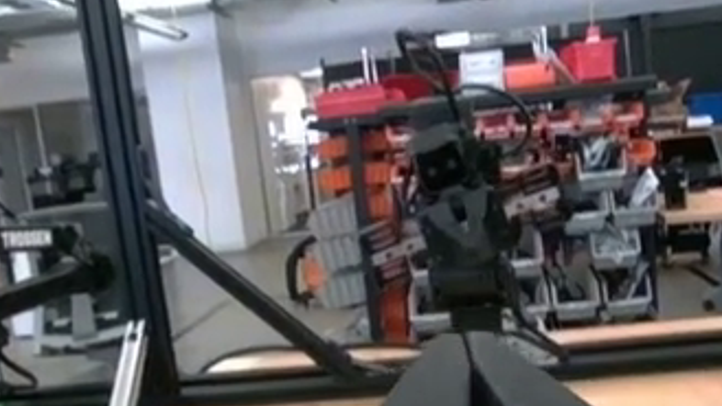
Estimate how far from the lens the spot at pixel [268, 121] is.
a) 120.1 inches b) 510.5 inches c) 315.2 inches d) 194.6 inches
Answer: d
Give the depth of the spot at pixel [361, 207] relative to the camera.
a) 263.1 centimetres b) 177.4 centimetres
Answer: a
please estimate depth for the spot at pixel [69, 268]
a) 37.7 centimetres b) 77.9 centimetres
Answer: b
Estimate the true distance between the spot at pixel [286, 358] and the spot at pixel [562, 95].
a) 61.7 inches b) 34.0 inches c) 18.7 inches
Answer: a
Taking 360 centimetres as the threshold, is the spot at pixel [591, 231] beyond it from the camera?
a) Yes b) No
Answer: b
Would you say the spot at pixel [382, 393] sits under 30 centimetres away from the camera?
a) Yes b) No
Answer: b
